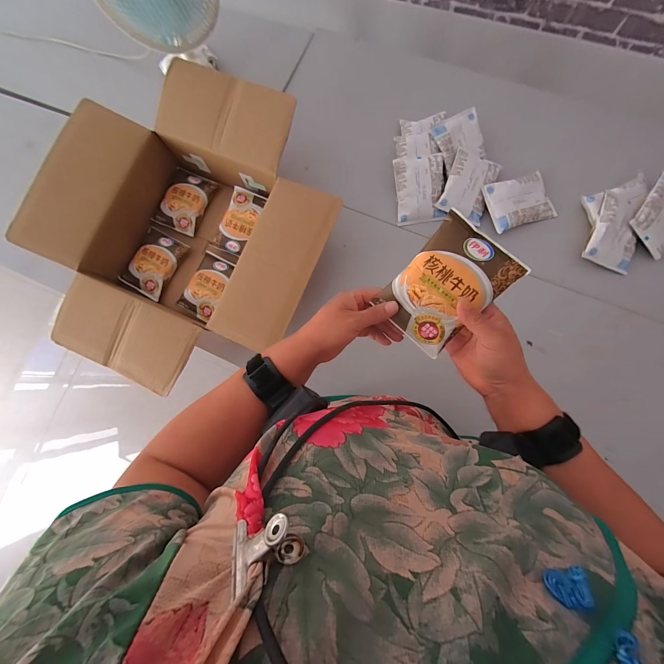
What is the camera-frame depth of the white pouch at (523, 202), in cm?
59.1
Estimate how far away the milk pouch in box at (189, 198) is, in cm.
64.0
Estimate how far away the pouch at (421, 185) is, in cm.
60.8
